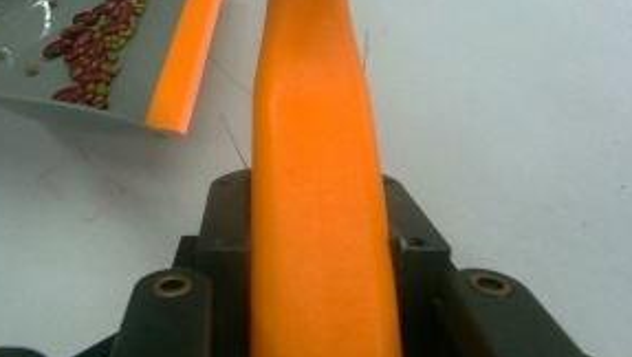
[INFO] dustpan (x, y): (58,18)
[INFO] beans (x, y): (93,49)
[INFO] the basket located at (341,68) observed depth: Not in the image
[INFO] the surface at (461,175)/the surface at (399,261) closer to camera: The surface at (399,261)
